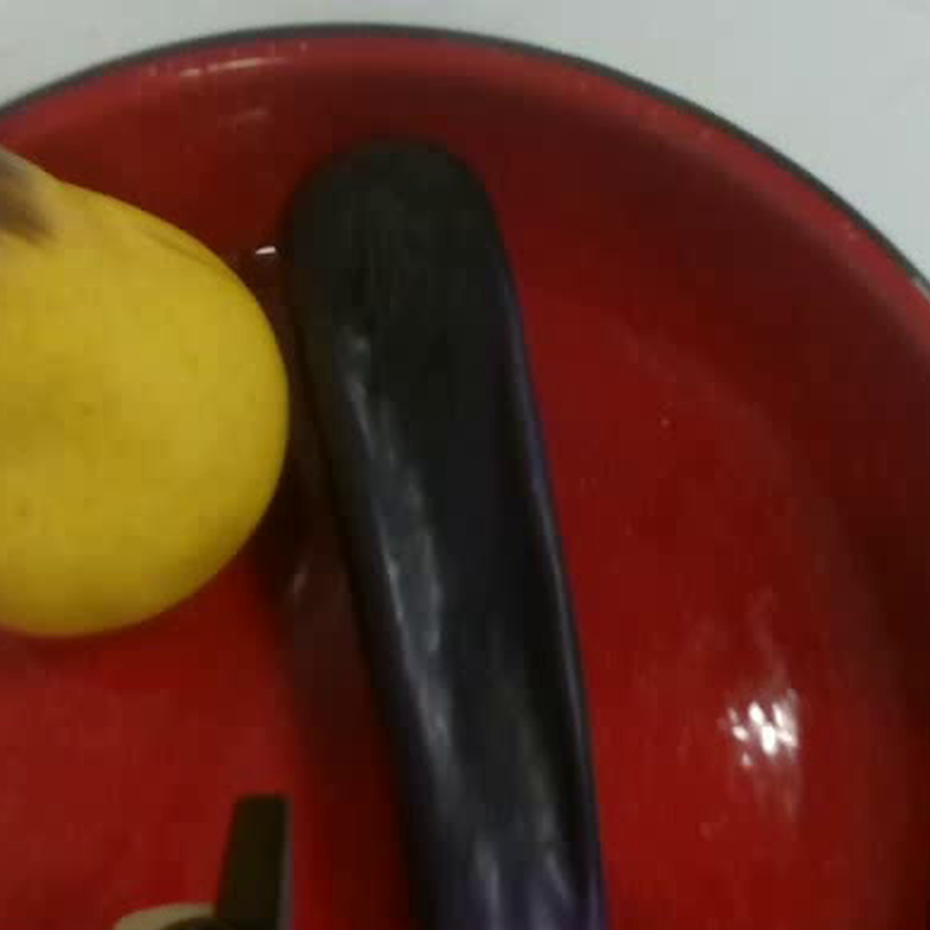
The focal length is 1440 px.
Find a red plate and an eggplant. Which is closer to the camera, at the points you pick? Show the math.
Red plate: at (802, 476), depth ≈ 26.2 cm
Eggplant: at (441, 553), depth ≈ 23.8 cm
Comparison: 23.8 < 26.2
Answer: eggplant
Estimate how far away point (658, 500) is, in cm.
26.6
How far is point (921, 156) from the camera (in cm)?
28.5
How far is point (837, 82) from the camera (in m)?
0.29
